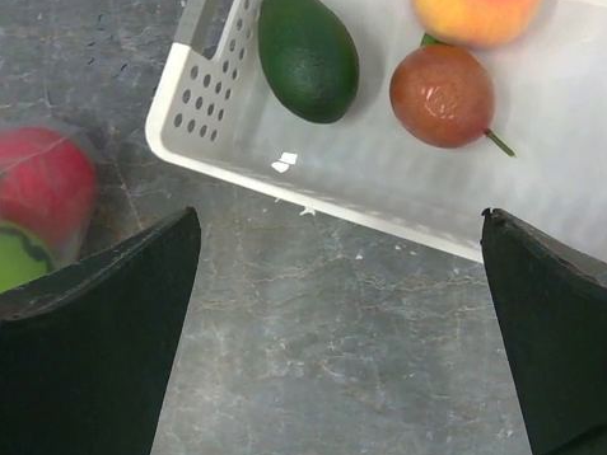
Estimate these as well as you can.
Query: Identify the direction, left or right, in which the reddish fruit at x=29, y=177 must move to be horizontally centred in the picture.
Result: right
Query: What horizontal direction, left or right, takes the basket at x=603, y=84 to the brown fruit at x=442, y=93 in this picture?
Result: left
Query: Is the brown fruit at x=442, y=93 narrow enough to go between the gripper's fingers at their full opening of 4 inches?
Result: yes
Query: To get to the reddish fruit at x=29, y=177, what vertical direction in the photo does the brown fruit at x=442, y=93 need to move in?
Result: down
